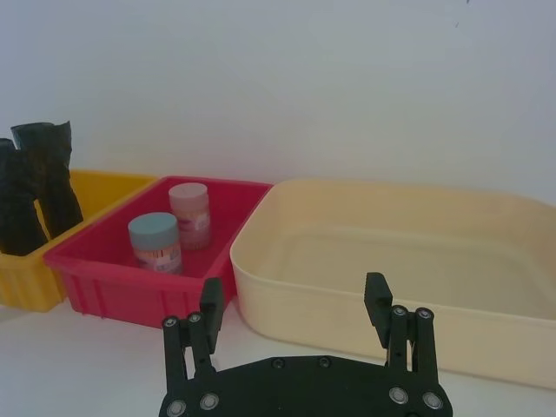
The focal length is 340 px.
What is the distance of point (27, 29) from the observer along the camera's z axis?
1.742 ft

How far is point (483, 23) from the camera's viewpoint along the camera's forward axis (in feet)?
1.266

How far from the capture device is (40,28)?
52.5 cm

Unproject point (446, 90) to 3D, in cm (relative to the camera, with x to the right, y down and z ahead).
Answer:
(20.9, -14.8, 42.4)

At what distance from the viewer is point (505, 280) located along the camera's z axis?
0.396 meters

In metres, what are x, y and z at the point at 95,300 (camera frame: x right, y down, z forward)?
(-0.186, 0.093, 0.343)

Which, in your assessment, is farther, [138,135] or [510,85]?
[138,135]

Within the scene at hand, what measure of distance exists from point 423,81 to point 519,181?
0.609ft

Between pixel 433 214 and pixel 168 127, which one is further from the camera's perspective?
pixel 168 127

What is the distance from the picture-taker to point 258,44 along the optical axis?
18.29 inches

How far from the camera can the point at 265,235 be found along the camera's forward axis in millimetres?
425

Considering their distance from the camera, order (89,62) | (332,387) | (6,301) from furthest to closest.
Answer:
(89,62) > (6,301) > (332,387)

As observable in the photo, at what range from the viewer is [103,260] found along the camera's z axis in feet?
1.281

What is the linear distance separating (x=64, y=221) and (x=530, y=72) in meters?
0.592

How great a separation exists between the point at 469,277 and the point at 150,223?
1.219 ft

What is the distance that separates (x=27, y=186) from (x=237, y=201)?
257mm

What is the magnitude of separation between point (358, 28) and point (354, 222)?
0.835ft

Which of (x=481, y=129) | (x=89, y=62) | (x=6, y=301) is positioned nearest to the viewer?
(x=6, y=301)

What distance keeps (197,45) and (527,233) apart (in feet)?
1.667

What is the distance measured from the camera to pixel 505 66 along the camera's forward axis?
15.61 inches

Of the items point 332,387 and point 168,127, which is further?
point 168,127

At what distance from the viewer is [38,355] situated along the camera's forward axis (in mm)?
313

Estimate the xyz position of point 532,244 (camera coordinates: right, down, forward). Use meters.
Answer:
(0.310, 0.044, 0.416)
